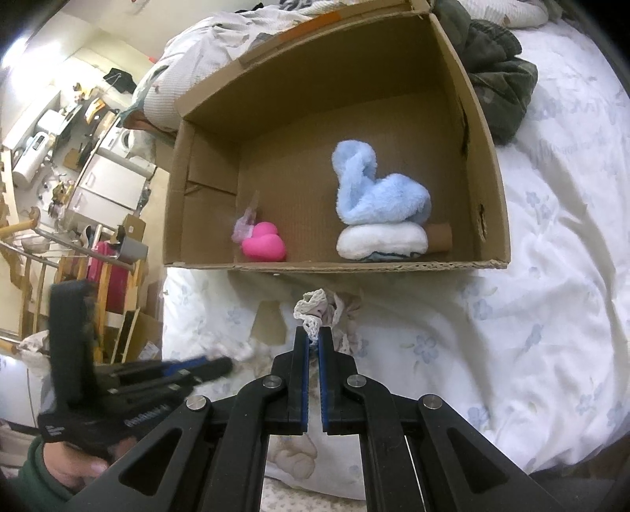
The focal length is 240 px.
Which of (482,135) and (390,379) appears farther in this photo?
(390,379)

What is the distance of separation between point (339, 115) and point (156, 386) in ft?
0.991

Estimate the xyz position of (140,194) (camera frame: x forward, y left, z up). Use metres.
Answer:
(2.119, 1.953, 0.889)

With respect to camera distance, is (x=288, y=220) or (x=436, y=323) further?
(x=288, y=220)

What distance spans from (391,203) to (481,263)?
0.073 meters

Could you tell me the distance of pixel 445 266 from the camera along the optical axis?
96mm

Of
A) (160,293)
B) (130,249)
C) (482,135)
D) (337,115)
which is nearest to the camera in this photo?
(482,135)

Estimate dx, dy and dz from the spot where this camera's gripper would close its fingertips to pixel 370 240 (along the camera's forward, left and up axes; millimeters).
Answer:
(20, -35, 57)

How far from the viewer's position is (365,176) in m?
0.157

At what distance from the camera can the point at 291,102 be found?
21.5 cm

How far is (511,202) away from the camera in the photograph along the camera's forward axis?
0.501ft

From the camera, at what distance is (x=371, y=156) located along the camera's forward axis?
15.5 centimetres

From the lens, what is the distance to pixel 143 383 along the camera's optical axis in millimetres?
128

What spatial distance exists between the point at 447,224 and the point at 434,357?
0.343 feet

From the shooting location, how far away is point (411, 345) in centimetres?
17.3

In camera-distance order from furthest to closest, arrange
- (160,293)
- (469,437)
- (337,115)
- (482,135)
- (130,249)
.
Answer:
(130,249), (160,293), (337,115), (482,135), (469,437)

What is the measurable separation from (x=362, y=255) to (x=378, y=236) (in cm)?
1.6

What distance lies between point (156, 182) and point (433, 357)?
2.794 m

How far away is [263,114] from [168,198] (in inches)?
5.65

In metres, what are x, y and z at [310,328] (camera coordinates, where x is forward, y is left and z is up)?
(0.124, 0.001, -0.029)

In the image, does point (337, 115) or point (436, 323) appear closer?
point (436, 323)

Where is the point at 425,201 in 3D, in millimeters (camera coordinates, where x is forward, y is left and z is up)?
(141, -73, 47)

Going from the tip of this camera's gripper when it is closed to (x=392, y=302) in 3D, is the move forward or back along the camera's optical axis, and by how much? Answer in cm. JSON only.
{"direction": "forward", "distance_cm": 5.1}

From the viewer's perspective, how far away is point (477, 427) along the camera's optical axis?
4.86 inches

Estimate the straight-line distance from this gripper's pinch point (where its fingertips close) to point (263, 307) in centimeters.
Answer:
12.9

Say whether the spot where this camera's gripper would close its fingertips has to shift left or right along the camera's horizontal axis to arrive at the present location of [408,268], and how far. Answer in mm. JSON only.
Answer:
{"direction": "right", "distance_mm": 42}

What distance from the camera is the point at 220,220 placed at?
0.929 ft
